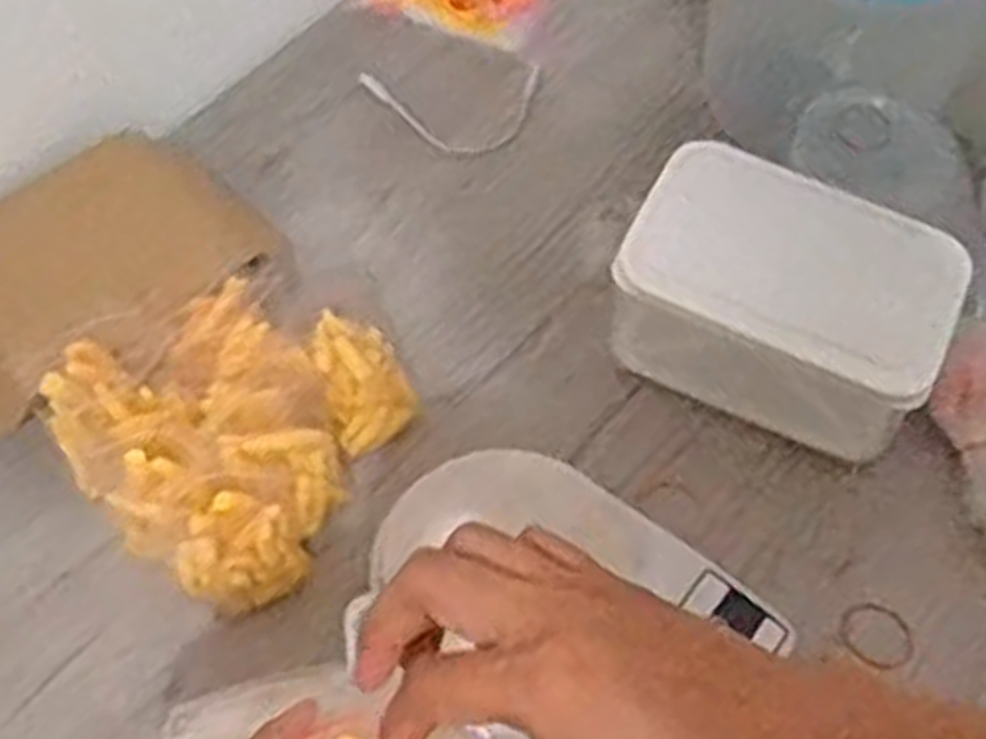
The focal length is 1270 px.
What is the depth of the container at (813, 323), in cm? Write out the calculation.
Edge pixels: (623, 238), (942, 366)
Real span ≈ 20.7 cm
Span in the image = sqrt((942 - 623)^2 + (366 - 238)^2) = 344 px
Distance from the camera = focal length * real span / span in the image = 1270 * 20.7 / 344 = 76.4 cm
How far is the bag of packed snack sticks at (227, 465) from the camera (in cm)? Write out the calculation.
Edge pixels: (41, 382), (310, 566)
Real span ≈ 18.5 cm
Span in the image = sqrt((310 - 41)^2 + (566 - 382)^2) = 326 px
Distance from the camera = focal length * real span / span in the image = 1270 * 18.5 / 326 = 72.1 cm
